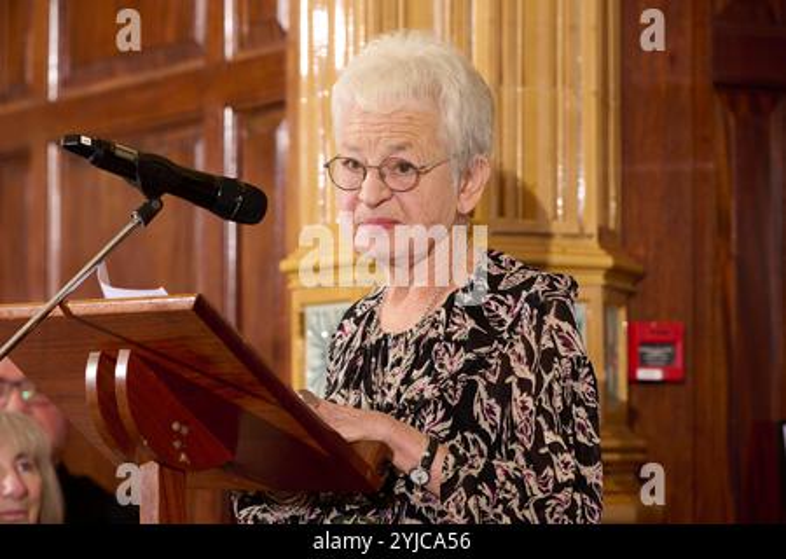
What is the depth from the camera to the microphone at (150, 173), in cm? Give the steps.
Opposite edges: (60, 146), (266, 210)
Physical size across the line of sight ≈ 19.6 cm
Size in the image = √((266 - 60)² + (210 - 146)²) = 216 px
Focal length ≈ 2900 px
Depth = focal length · physical size / size in the image = 2900 · 19.6 / 216 = 263.1 cm
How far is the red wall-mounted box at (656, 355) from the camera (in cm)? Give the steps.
Opposite edges: (656, 320), (656, 383)
Physical size across the line of sight ≈ 7.7 cm
Size in the image = 383 - 320 = 63 px
Depth = focal length · physical size / size in the image = 2900 · 7.7 / 63 = 354.4 cm
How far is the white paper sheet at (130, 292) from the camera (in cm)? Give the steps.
Opposite edges: (97, 265), (167, 296)
Physical size across the line of sight ≈ 6.8 cm
Size in the image = √((167 - 97)² + (296 - 265)²) = 77 px
Depth = focal length · physical size / size in the image = 2900 · 6.8 / 77 = 256.1 cm
